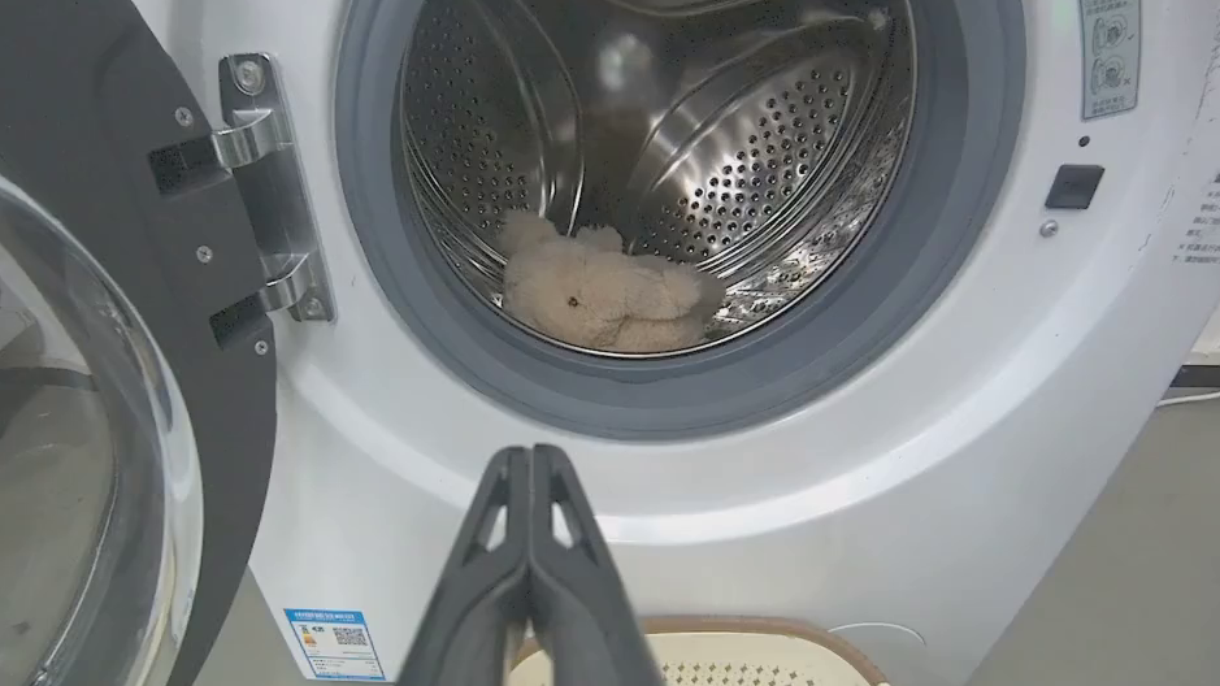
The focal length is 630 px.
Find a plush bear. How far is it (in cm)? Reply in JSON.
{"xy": [603, 298], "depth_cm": 52.8}
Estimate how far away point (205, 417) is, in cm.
30.6
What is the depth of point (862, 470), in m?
0.424
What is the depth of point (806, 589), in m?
0.480
